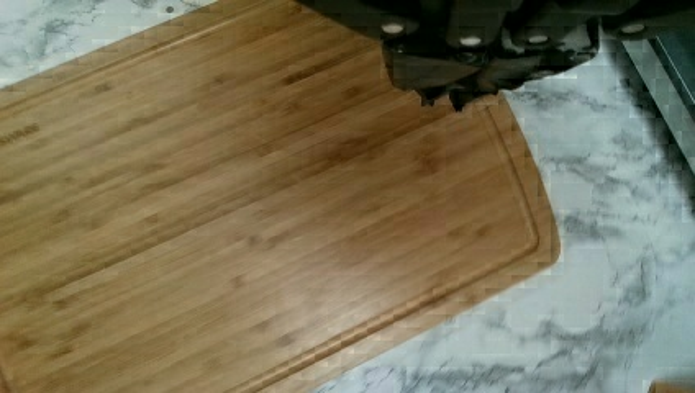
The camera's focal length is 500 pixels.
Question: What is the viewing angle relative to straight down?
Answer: 12 deg

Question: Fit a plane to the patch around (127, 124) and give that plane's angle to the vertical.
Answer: 88 deg

